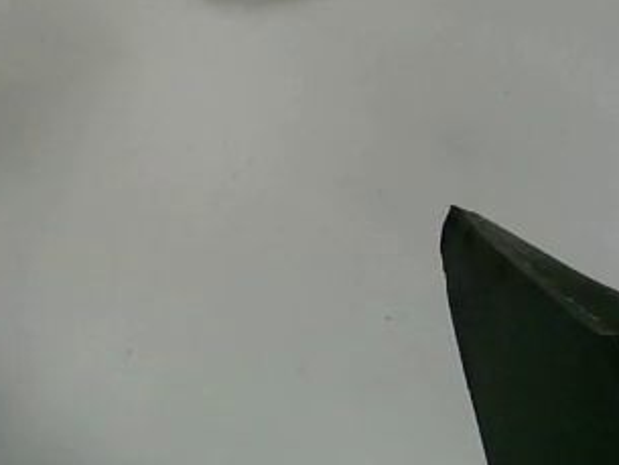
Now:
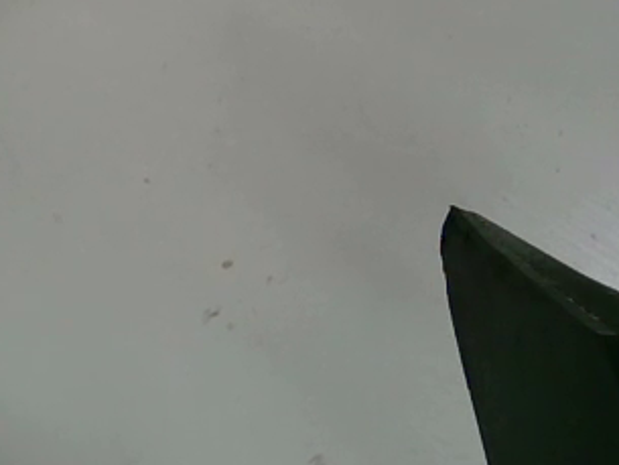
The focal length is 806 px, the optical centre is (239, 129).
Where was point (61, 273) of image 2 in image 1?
[314, 427]
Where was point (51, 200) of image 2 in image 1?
[287, 349]
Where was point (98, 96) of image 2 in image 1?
[313, 233]
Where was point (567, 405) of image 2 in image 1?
on the gripper
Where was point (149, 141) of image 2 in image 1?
[377, 275]
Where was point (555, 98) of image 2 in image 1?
out of view
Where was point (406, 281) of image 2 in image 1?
out of view
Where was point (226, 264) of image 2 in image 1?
hidden
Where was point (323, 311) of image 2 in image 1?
out of view
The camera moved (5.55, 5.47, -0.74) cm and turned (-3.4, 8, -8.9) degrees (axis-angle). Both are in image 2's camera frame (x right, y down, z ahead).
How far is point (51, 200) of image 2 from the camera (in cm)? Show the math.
In image 1: (287, 349)
Lens distortion: small
Corrected for the turn = (287, 349) rotated by (3.4, -8, 8.9) degrees = (144, 295)
Parallax in y = 295 − 200 = 95 px
Pixels from centre = 295 − 129 = 166 px
Depth = (focal length × move down − pixels from centre × move ahead) ÷ parallax = (806 × 5.47 − 166 × (-0.74)) ÷ 95 = (4408.82 − (-122.84)) ÷ 95 = 4531.66 ÷ 95 = 47.7 cm
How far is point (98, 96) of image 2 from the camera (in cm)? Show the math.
In image 1: (313, 233)
Lens distortion: small
Corrected for the turn = (313, 233) rotated by (3.4, -8, 8.9) degrees = (187, 186)
Parallax in y = 186 − 96 = 90 px
Pixels from centre = 186 − 129 = 57 px
Depth = (focal length × move down − pixels from centre × move ahead) ÷ parallax = (806 × 5.47 − 57 × (-0.74)) ÷ 90 = (4408.82 − (-42.18)) ÷ 90 = 4451 ÷ 90 = 49.5 cm
